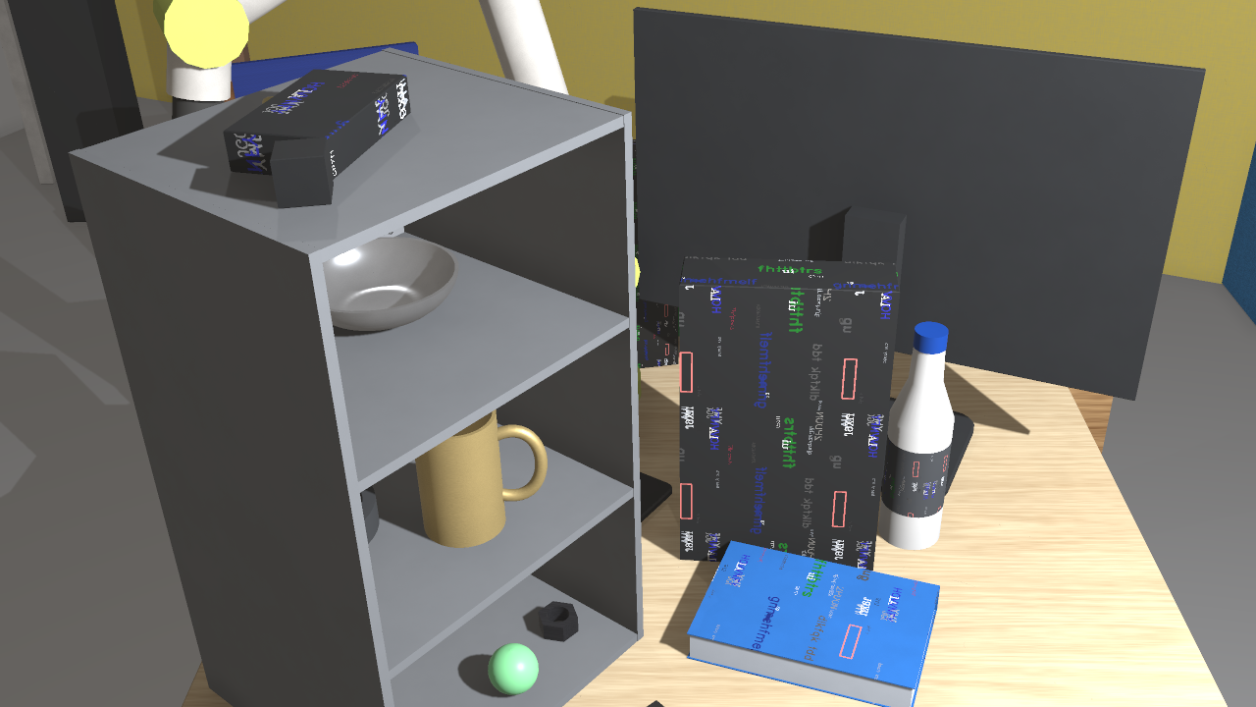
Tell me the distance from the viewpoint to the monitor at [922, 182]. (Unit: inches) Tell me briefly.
Somewhere near 48.4 inches.

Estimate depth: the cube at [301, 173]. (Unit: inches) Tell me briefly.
Estimated at 29.9 inches.

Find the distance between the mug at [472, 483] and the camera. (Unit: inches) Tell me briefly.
Approximately 38.2 inches.

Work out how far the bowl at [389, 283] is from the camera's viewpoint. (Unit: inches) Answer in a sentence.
It's 40.3 inches away.

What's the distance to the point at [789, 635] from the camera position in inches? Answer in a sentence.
It's 43.5 inches away.

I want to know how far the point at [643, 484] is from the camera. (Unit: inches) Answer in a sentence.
I'd say 52.6 inches.

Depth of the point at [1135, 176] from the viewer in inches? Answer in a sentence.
The depth is 44.9 inches.

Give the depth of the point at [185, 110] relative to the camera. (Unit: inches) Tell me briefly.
Maybe 45.2 inches.

